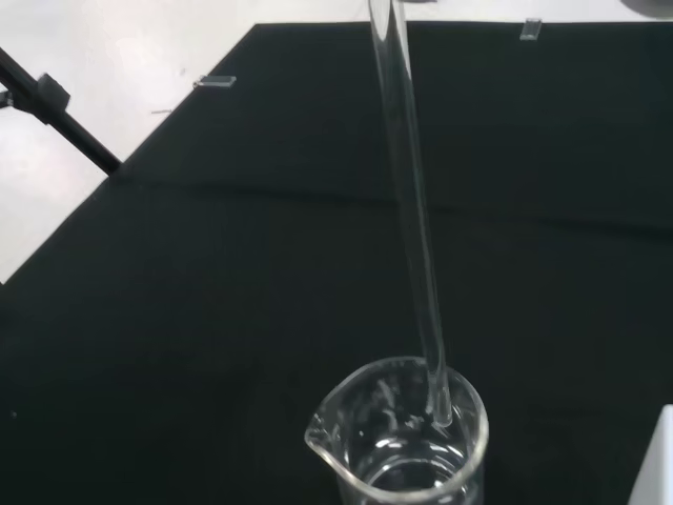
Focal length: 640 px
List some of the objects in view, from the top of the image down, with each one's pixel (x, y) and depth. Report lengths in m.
1. clear plastic clip: [531, 28]; 0.702 m
2. clear plastic clip: [205, 81]; 0.722 m
3. black metal pole: [24, 88]; 0.572 m
4. clear glass beaker: [376, 430]; 0.307 m

